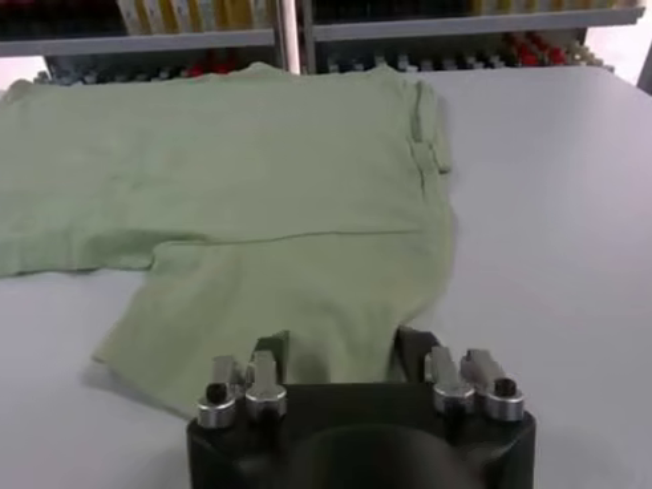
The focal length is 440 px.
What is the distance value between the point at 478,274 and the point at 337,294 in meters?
0.09

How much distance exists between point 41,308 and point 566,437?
0.28 m

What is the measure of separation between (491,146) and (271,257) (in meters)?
0.25

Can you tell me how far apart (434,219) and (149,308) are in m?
0.19

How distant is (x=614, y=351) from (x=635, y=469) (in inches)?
2.44

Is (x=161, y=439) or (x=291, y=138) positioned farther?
(x=291, y=138)

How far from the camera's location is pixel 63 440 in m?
0.19

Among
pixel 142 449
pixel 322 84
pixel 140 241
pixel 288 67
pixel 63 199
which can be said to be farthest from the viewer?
pixel 288 67

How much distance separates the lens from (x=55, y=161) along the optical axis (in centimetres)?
43.2

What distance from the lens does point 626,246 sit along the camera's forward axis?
0.921 feet

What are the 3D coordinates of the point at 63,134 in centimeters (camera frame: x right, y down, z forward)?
(-28.8, -12.0, 48.7)

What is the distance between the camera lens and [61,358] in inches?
8.99

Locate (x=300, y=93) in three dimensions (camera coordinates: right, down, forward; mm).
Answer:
(-31, -186, 545)

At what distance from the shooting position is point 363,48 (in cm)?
143.4

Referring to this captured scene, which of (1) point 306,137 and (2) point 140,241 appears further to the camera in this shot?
(1) point 306,137

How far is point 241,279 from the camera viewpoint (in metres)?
0.26

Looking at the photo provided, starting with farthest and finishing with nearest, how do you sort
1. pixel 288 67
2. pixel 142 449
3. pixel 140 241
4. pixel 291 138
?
1. pixel 288 67
2. pixel 291 138
3. pixel 140 241
4. pixel 142 449

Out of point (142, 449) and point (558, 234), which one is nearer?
point (142, 449)

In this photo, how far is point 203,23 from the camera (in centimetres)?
122.3

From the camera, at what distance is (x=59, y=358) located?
0.23 m

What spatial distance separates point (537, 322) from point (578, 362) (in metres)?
0.03

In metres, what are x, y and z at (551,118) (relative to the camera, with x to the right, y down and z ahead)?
(0.234, -0.130, 0.450)

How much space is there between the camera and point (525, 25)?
3.820 ft
